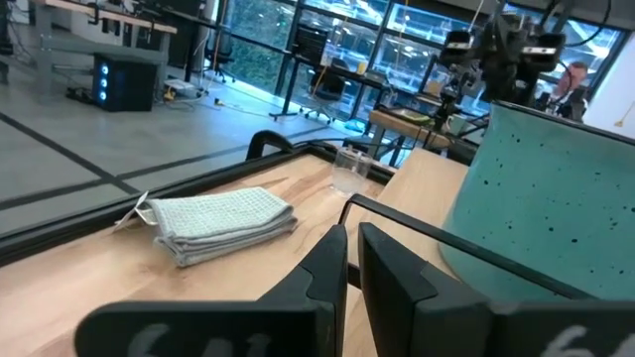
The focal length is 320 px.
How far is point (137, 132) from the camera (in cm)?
281.3
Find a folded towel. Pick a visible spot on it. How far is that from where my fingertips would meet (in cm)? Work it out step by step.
Where the fingertips would meet: pixel (350, 238), depth ≈ 11.0 cm
Folded towel: pixel (219, 223), depth ≈ 38.8 cm
Forward = object depth - fingertip depth = 38.8 - 11.0 = 27.8 cm
Right of the fingertips ≈ -13.2 cm
Down from the fingertips ≈ 3.1 cm
Total distance = √(forward² + right² + down²) = √(27.8² + (-13.2)² + 3.1²) = 30.9 cm
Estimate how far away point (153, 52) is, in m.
3.35
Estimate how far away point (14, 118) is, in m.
2.37
